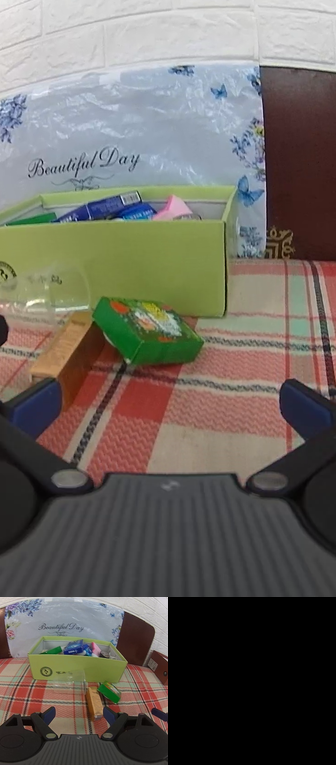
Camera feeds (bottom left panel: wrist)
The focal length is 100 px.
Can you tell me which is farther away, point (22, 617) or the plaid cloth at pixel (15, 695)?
point (22, 617)
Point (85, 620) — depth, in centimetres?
30.8 cm
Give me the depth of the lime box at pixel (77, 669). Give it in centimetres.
25.8 cm
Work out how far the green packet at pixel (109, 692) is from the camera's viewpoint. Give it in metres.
0.226 m
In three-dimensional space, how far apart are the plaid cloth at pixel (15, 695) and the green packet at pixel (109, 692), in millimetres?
251 mm
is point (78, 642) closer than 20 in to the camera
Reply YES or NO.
YES
